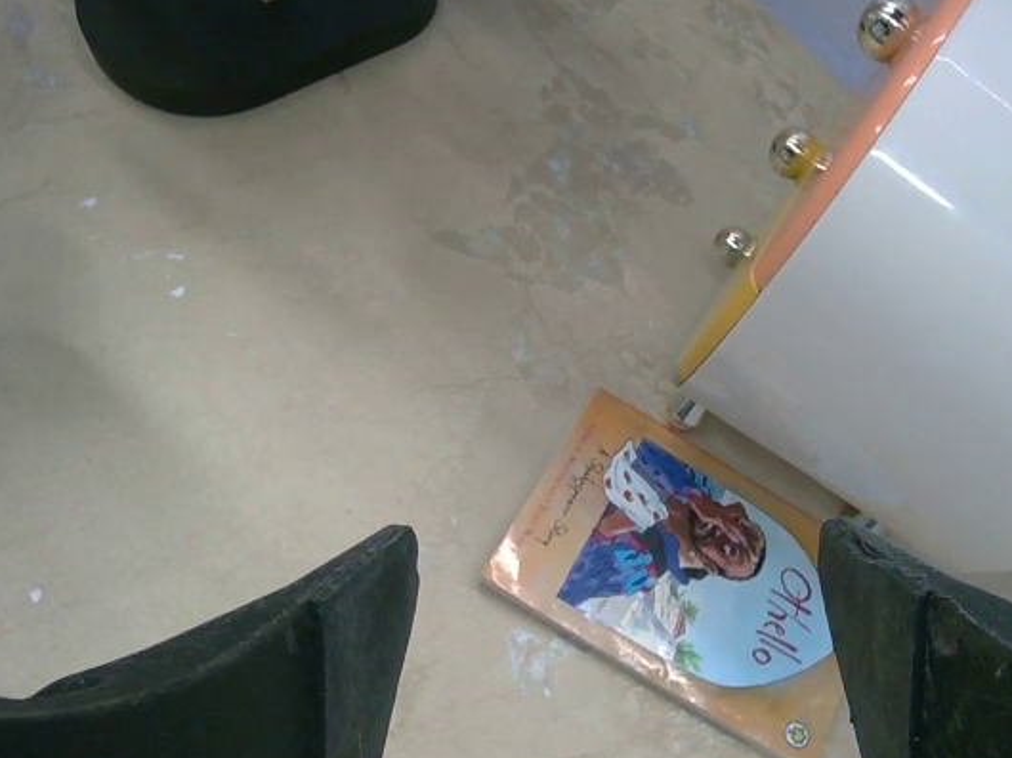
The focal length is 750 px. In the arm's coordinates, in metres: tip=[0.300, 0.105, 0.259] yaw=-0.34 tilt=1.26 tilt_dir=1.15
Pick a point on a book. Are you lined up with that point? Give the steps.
Book: pixel (665, 562)
Where the gripper would land, going straight down: (497, 655)
Error right in the image ≈ 0.086 m
Error up in the image ≈ 0.050 m
Image right, in the arm's axes = (cos(yaw), sin(yaw)) = (cos(-0.34), sin(-0.34)) = (0.943, -0.333)
Image up, in the arm's axes = (-sin(yaw), cos(yaw)) = (0.333, 0.943)
Move = error right * image right + error up * image up = 0.086 * (0.943, -0.333) + 0.050 * (0.333, 0.943) = (0.098, 0.019) m
New position = tip + move = (0.300, 0.105) + (0.098, 0.019) = (0.398, 0.124) m
Distance to move = sqrt(0.098^2 + 0.019^2) = 0.100 m
Lined up (within 0.02 m)? 0.100 >= 0.02, so no
